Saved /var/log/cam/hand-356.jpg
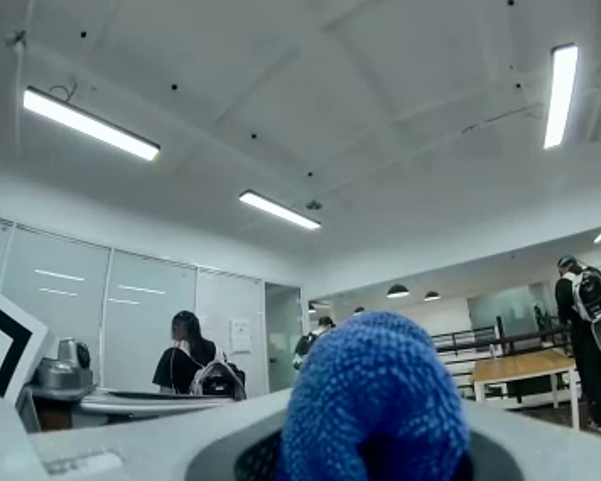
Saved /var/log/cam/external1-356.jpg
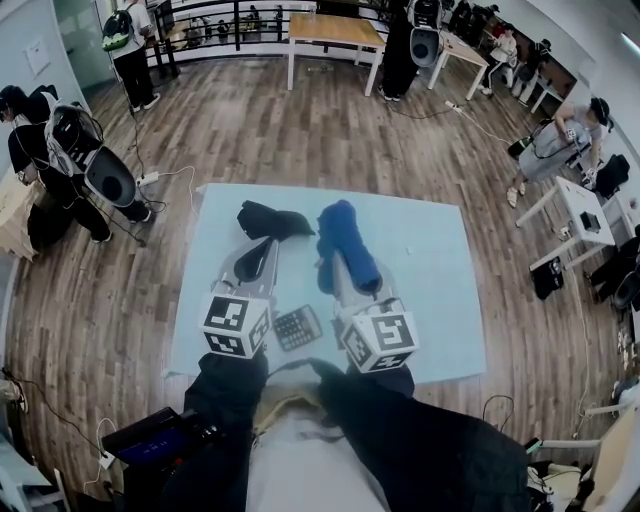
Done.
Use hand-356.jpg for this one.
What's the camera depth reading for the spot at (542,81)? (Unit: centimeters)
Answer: approx. 168 cm
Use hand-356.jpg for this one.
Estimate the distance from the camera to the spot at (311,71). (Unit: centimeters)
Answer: approx. 226 cm
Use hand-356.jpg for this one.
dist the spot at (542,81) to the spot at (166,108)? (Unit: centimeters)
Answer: approx. 402 cm
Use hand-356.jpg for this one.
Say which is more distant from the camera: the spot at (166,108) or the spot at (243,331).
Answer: the spot at (243,331)
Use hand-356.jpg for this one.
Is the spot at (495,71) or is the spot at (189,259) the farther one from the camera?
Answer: the spot at (189,259)
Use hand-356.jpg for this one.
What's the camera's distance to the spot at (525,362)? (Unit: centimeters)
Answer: approx. 183 cm
